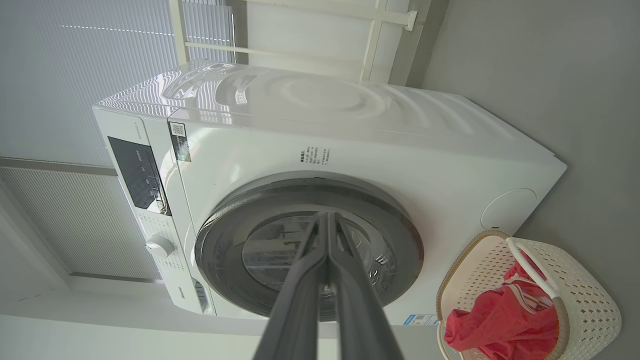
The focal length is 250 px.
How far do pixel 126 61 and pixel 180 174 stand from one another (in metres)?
1.244

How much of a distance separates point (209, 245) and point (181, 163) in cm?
16.4

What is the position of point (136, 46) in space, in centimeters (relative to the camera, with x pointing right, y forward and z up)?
(-89.0, 115.3, 76.0)

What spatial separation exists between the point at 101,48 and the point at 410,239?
64.67 inches

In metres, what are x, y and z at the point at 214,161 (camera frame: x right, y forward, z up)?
(-0.175, 0.407, 0.068)

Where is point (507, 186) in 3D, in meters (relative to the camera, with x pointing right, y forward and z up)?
(0.347, 0.440, 0.029)

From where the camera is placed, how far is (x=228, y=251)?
503 millimetres

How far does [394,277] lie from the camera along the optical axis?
53.6 centimetres

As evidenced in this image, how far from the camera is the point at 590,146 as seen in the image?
0.406m

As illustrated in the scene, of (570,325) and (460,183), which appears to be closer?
(570,325)

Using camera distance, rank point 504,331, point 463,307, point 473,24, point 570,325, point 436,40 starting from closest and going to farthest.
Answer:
point 570,325 → point 504,331 → point 463,307 → point 473,24 → point 436,40

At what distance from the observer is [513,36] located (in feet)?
1.967

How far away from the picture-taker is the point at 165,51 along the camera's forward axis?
3.864 feet

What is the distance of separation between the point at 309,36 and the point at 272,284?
1.100 metres

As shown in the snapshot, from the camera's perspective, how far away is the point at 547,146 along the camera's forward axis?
486 mm

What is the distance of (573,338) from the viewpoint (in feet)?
0.967

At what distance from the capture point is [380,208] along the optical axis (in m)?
0.406

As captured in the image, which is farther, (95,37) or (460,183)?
(95,37)

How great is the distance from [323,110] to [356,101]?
0.142 meters

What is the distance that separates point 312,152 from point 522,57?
0.602m

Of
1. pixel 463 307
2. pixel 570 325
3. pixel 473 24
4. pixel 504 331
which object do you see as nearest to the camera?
pixel 570 325

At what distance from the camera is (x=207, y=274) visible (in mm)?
519

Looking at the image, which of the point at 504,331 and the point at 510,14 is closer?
the point at 504,331
